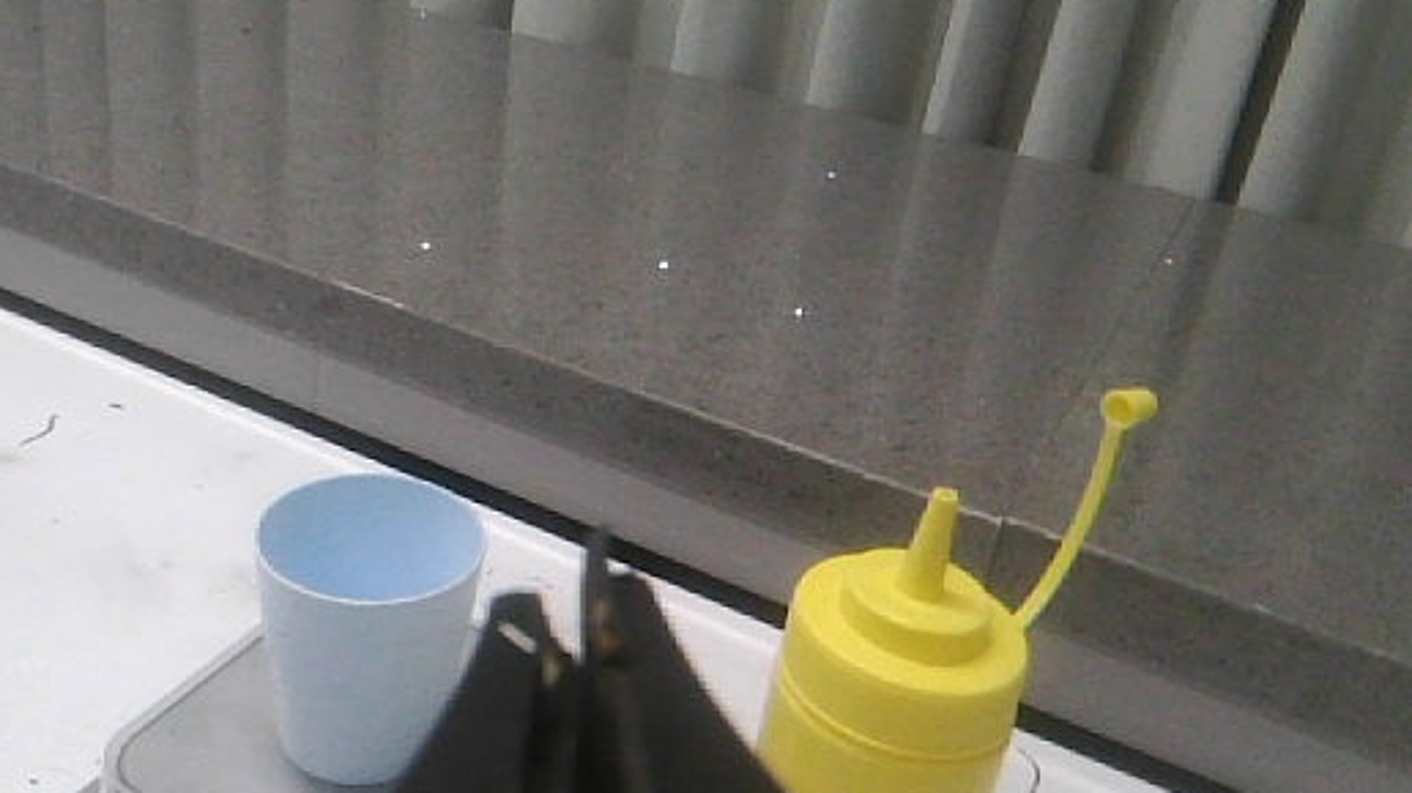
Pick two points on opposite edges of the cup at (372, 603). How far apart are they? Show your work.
Actual size: about 10.2 cm
Endpoints: (372, 474), (372, 783)
Size in pixels = 783 - 474 = 309 px
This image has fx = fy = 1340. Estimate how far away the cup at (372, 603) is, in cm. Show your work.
Depth = focal length * actual size / size in pixels = 1340 * 10.2 / 309 = 44.2 cm
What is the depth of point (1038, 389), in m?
0.680
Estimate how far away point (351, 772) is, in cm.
44.4
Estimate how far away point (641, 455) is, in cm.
63.4
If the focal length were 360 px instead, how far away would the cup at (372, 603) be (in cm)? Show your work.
Depth = focal length * actual size / size in pixels = 360 * 10.2 / 309 = 11.9 cm
